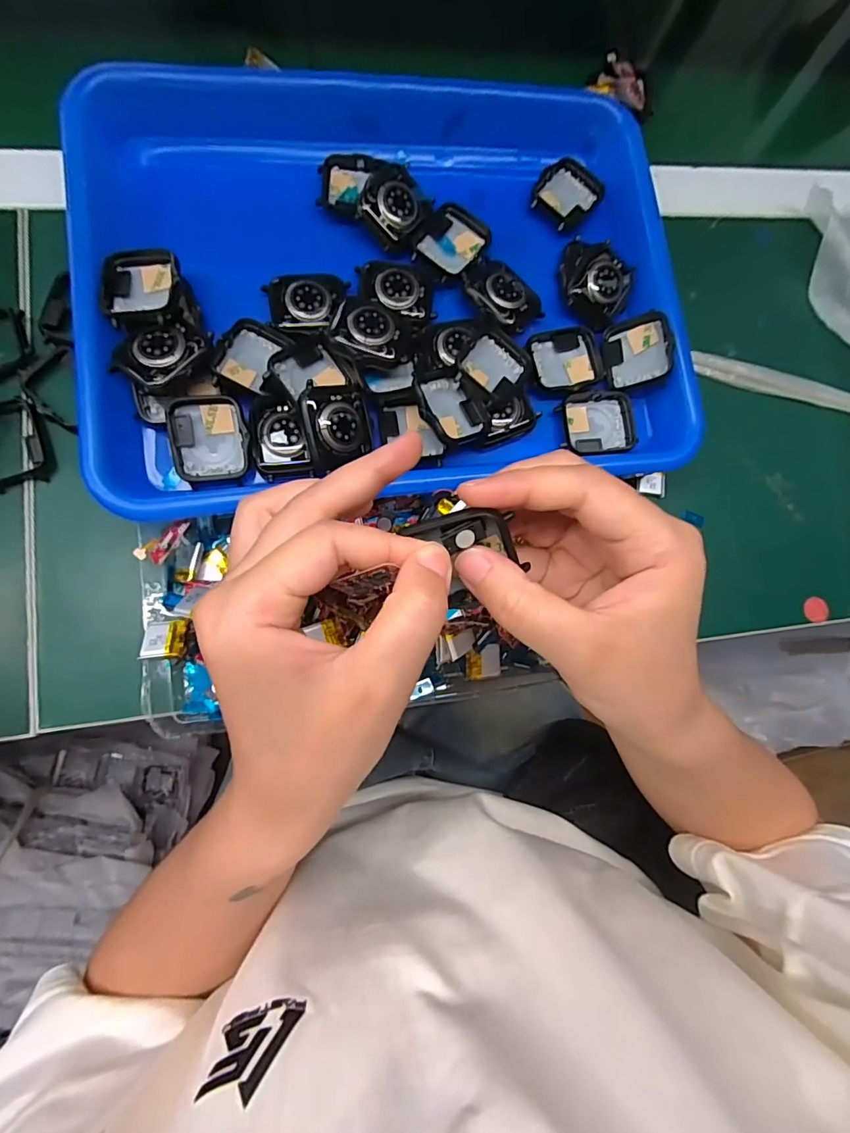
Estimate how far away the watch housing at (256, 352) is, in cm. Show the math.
Edges: (265, 325), (230, 384)
Real size ≈ 3.6 cm
Size in pixels = √((265 − 230)² + (384 − 325)²) = 69 px
Focal length ≈ 490 px
Distance = focal length × real size ÷ size in pixels = 490 × 3.6 ÷ 69 = 25.6 cm
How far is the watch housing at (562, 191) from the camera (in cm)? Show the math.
Edges: (587, 169), (545, 219)
Real size ≈ 4.1 cm
Size in pixels = √((587 − 545)² + (219 − 169)²) = 65 px
Distance = focal length × real size ÷ size in pixels = 490 × 4.1 ÷ 65 = 30.9 cm
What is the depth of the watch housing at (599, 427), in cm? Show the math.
Edges: (563, 423), (633, 423)
Real size ≈ 4.1 cm
Size in pixels = 633 − 563 = 70 px
Distance = focal length × real size ÷ size in pixels = 490 × 4.1 ÷ 70 = 28.7 cm
